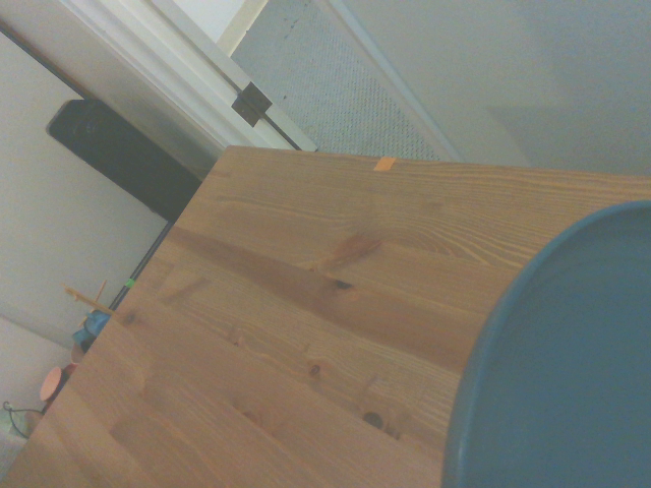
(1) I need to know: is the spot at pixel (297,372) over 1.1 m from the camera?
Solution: no
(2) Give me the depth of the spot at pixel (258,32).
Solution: 2.99 m
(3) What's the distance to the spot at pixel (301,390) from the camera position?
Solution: 0.49 m
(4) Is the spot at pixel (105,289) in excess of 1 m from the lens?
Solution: yes
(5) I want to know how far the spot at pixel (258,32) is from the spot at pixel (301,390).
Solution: 2.76 m
